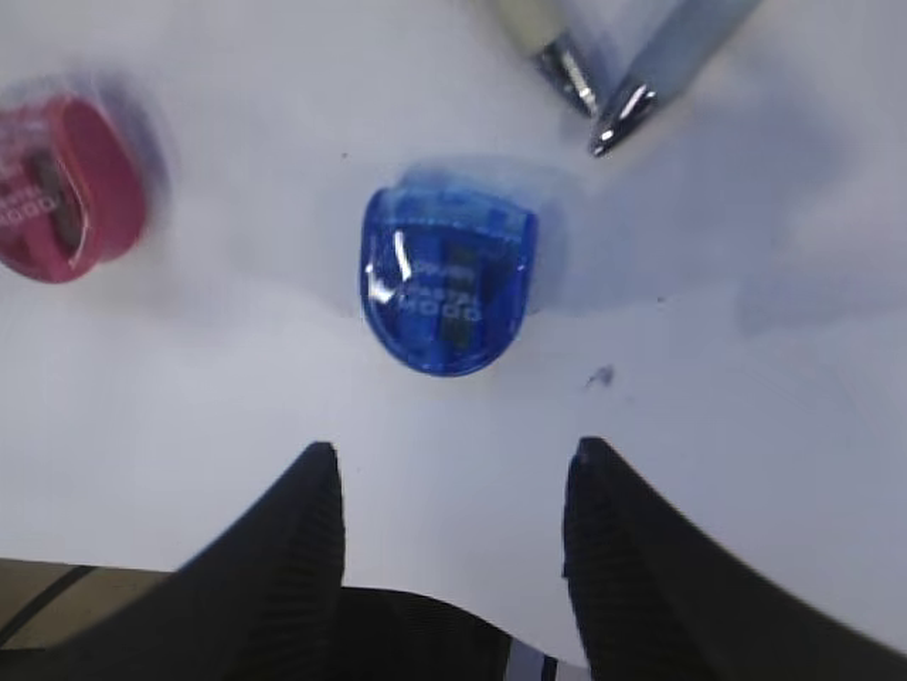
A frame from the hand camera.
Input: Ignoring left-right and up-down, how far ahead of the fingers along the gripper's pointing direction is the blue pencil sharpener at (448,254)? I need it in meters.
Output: 0.035 meters.
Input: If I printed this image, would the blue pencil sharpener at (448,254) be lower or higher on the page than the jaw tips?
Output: Higher.
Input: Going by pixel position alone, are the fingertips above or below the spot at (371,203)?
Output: Below.
